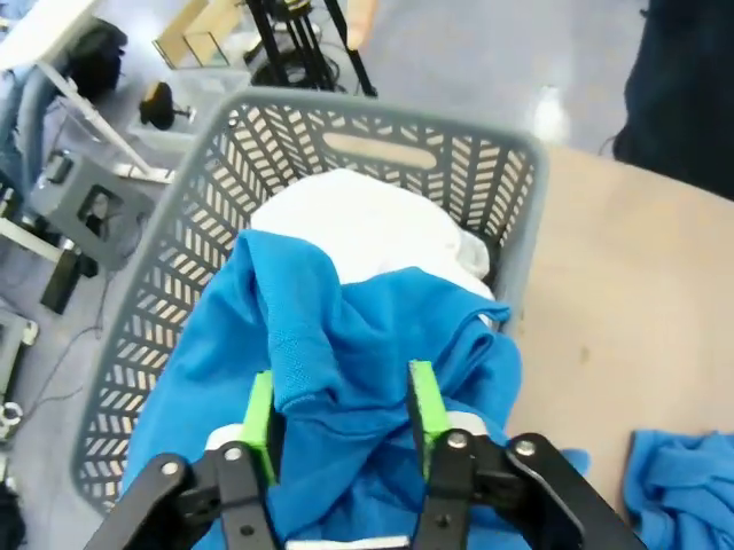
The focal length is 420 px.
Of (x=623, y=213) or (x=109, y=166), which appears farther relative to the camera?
(x=109, y=166)

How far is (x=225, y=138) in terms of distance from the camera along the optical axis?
0.273 meters

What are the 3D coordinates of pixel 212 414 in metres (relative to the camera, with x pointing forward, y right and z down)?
(0.179, -0.072, 0.060)

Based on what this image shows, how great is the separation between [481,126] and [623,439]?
24.9 cm

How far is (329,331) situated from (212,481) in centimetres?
8.8

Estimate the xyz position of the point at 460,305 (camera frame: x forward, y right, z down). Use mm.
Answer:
(184, 42, 9)

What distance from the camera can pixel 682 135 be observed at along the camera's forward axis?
408mm

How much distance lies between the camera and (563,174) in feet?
1.106

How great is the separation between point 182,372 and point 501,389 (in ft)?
0.504

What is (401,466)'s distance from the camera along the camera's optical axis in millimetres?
175

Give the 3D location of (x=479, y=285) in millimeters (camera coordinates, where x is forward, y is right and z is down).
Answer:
(228, 63, 0)

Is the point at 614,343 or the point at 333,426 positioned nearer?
the point at 333,426

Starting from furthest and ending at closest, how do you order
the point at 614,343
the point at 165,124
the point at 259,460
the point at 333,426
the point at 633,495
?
the point at 165,124 → the point at 614,343 → the point at 633,495 → the point at 333,426 → the point at 259,460

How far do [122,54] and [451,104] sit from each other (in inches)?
73.11

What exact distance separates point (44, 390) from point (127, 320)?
1.780 meters

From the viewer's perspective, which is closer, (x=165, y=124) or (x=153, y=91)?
(x=153, y=91)

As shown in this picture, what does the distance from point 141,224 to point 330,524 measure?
5.534 ft

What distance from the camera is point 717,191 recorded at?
395 millimetres

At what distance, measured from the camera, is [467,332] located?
178mm

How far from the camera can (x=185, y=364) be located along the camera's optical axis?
0.637 ft

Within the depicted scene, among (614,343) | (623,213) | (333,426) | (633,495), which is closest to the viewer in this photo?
(333,426)

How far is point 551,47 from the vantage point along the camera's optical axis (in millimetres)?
1471

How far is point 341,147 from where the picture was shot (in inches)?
11.29
